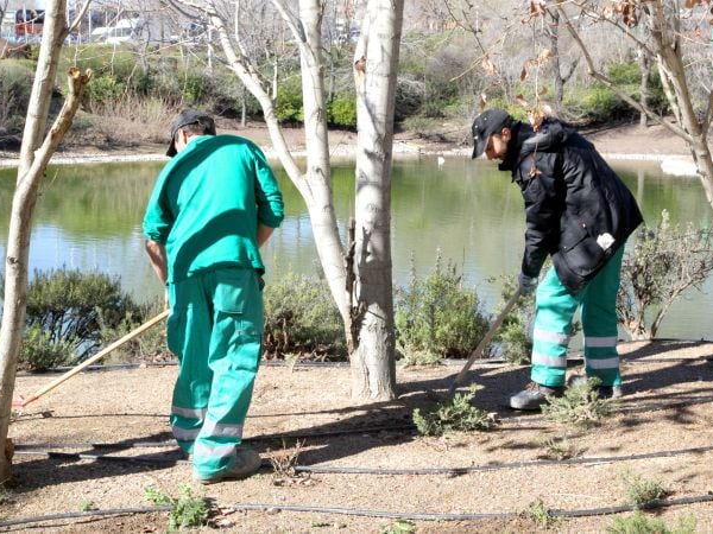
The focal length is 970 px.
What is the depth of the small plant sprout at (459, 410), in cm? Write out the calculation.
Edge pixels: (420, 434), (484, 409)
Physical span ≈ 34.3 cm
Span in the image = sqrt((484 - 420)^2 + (434 - 409)^2) = 69 px
Distance = focal length * physical span / span in the image = 970 * 34.3 / 69 = 482.2 cm
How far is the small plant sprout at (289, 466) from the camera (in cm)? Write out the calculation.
Edge pixels: (284, 442), (291, 484)
Physical span ≈ 19.2 cm
Span in the image = sqrt((291 - 284)^2 + (484 - 442)^2) = 43 px
Distance = focal length * physical span / span in the image = 970 * 19.2 / 43 = 433.1 cm
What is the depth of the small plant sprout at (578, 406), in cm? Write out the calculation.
Edge pixels: (545, 417), (597, 380)
Physical span ≈ 32.4 cm
Span in the image = sqrt((597 - 545)^2 + (417 - 380)^2) = 64 px
Distance = focal length * physical span / span in the image = 970 * 32.4 / 64 = 491.1 cm
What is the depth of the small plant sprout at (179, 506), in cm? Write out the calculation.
Edge pixels: (146, 499), (210, 499)
Physical span ≈ 26.2 cm
Span in the image = 210 - 146 = 64 px
Distance = focal length * physical span / span in the image = 970 * 26.2 / 64 = 397.1 cm
